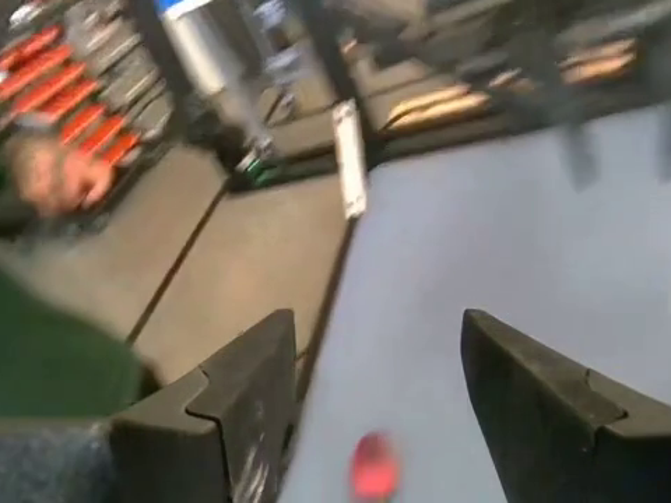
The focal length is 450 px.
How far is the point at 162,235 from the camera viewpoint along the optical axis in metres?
2.803

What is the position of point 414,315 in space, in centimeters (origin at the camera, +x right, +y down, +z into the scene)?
(7.8, 6.3, 44.6)

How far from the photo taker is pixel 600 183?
0.470 metres

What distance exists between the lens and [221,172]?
2.537ft

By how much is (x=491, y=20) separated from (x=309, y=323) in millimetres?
345

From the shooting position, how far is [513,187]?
20.50 inches

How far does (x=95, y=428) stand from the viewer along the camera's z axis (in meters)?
0.036

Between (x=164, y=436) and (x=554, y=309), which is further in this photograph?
(x=554, y=309)

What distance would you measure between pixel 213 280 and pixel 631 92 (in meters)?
1.916

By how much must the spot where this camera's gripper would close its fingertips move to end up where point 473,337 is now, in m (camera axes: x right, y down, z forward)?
(0.017, -0.001, -0.013)

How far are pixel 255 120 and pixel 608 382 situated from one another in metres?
2.955

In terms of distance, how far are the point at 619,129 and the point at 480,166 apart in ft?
0.521

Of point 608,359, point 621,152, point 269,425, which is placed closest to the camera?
point 269,425

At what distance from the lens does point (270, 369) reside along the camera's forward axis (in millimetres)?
79

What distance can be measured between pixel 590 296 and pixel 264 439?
38.0cm

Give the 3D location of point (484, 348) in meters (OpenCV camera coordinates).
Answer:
(0.030, 0.019, 0.090)

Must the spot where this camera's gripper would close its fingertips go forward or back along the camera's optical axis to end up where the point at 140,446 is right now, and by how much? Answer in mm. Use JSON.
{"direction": "back", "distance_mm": 69}

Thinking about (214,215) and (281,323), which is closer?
(281,323)

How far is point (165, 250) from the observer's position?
8.612 feet

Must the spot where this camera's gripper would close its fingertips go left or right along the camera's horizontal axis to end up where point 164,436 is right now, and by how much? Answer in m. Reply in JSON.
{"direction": "left", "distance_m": 0.028}

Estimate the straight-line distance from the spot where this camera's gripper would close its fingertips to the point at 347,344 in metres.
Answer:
0.352

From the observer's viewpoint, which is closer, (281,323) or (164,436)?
(164,436)

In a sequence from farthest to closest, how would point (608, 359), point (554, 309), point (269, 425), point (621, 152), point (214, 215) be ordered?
point (214, 215) → point (621, 152) → point (554, 309) → point (608, 359) → point (269, 425)

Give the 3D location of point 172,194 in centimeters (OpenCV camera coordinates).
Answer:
(-115.3, -39.9, 323.2)

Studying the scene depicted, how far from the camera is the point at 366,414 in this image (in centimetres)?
38.7

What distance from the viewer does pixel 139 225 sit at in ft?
10.097

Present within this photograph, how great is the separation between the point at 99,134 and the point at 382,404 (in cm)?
394.9
